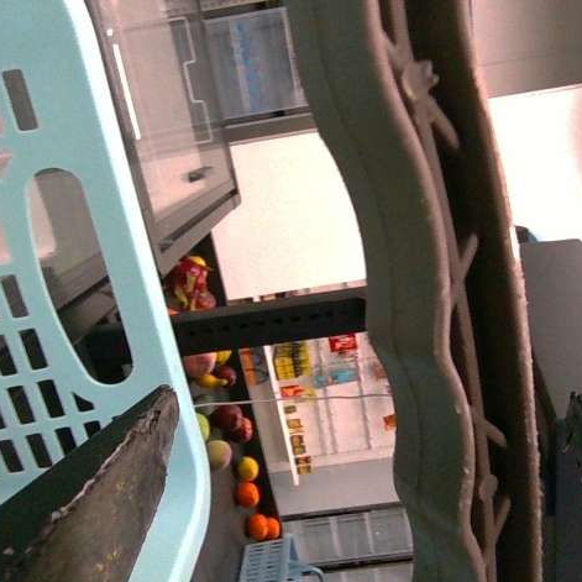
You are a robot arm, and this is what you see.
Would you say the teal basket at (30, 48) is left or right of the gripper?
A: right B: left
B: left
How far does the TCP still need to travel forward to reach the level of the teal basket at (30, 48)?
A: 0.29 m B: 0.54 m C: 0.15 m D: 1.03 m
C: 0.15 m
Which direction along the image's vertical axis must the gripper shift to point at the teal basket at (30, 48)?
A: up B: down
A: up
